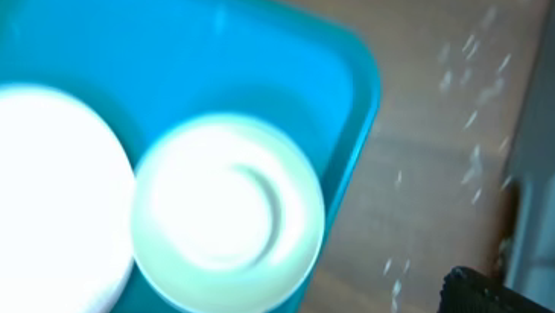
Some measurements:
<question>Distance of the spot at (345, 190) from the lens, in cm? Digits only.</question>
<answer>35.0</answer>
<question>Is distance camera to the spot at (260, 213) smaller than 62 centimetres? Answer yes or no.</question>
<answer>yes</answer>
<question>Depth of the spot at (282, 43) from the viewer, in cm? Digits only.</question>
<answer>35.8</answer>
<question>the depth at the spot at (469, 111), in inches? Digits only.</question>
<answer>14.0</answer>
